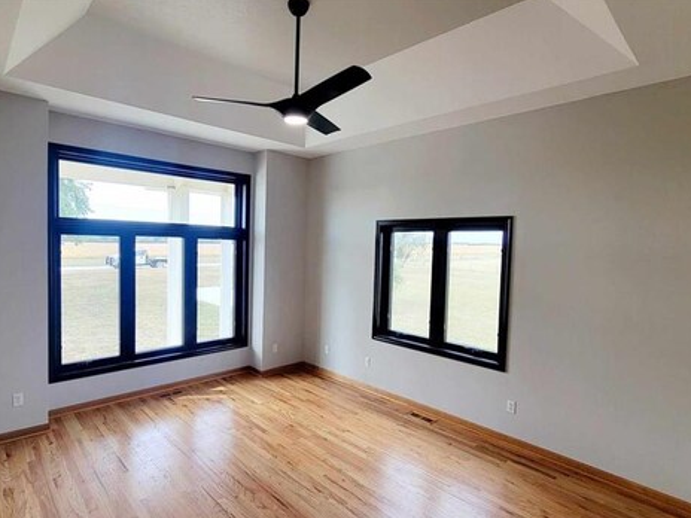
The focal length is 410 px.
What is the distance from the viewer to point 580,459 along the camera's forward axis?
10.6 ft

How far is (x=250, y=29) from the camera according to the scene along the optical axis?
9.42ft

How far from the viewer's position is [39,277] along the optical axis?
10.6 feet

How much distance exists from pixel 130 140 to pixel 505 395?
13.8 ft

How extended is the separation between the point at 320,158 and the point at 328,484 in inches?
147

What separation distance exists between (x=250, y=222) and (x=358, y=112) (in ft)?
6.31

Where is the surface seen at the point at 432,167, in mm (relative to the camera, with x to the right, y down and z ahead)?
(847, -905, 4154)

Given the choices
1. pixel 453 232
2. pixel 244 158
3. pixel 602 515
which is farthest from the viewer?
pixel 244 158

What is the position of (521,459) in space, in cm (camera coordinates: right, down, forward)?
(138, 158, 335)

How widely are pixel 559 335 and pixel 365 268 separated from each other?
6.80 ft

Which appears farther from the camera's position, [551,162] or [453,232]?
[453,232]

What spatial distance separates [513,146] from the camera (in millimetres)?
3611

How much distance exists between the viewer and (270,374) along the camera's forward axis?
5.07 m

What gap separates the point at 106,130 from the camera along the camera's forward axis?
3770mm

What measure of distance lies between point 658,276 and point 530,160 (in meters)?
1.24

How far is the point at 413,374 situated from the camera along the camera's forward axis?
4311 millimetres

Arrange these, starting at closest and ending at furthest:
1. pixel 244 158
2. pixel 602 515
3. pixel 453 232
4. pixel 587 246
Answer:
pixel 602 515 → pixel 587 246 → pixel 453 232 → pixel 244 158

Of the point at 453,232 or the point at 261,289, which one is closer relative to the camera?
the point at 453,232

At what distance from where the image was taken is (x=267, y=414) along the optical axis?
12.9 ft

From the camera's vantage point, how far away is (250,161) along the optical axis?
5021 mm

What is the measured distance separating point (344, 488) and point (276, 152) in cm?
370

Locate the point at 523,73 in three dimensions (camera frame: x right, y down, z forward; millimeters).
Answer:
(1246, -1310, 3020)
